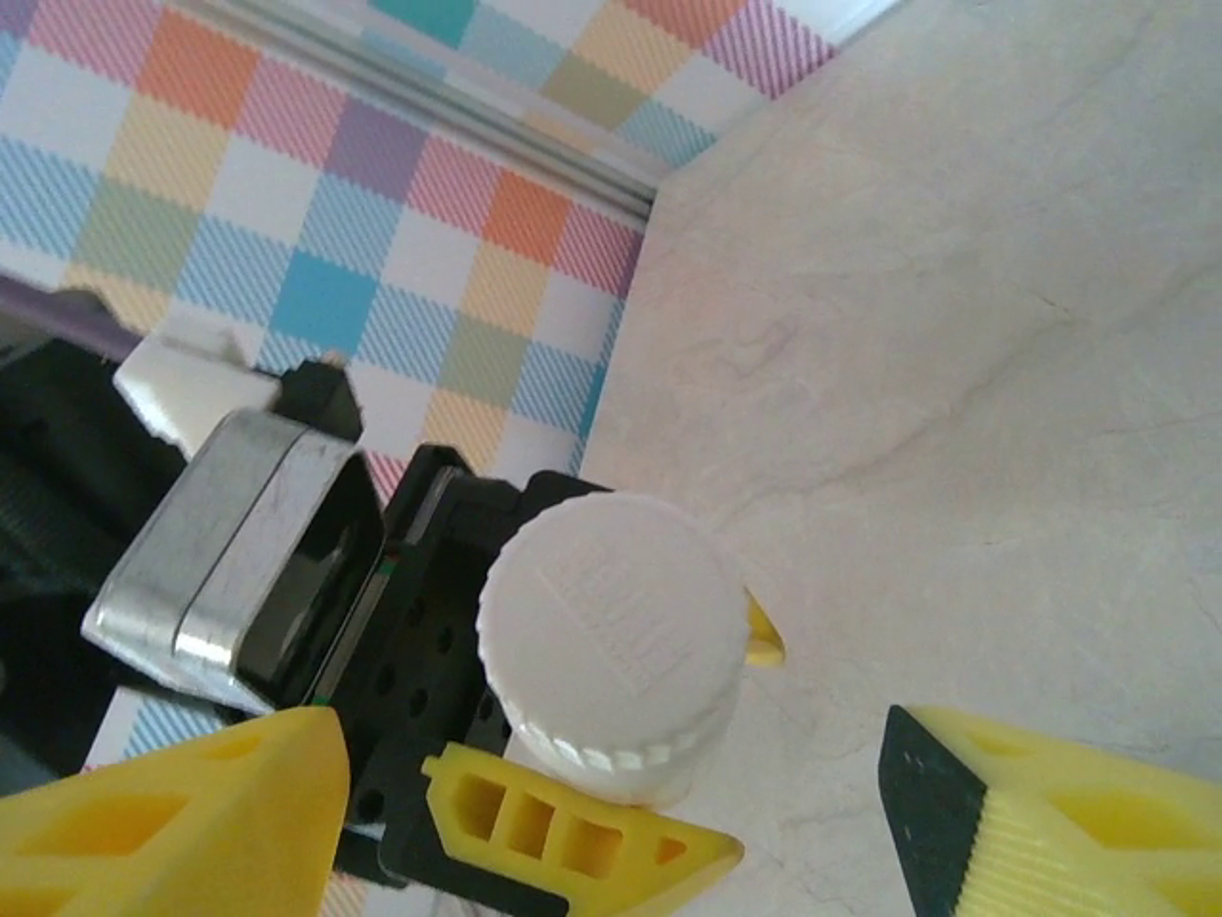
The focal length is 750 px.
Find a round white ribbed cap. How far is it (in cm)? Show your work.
Pixel: (613, 606)
Opposite edges: (497, 562), (729, 716)
Size in the image = sqrt((729 - 497)^2 + (716 - 562)^2) = 278 px
Physical size ≈ 4.2 cm
Depth = focal length * physical size / size in the image = 750 * 4.2 / 278 = 11.3 cm
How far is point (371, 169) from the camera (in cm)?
78.6
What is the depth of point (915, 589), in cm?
36.5
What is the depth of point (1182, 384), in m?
0.282
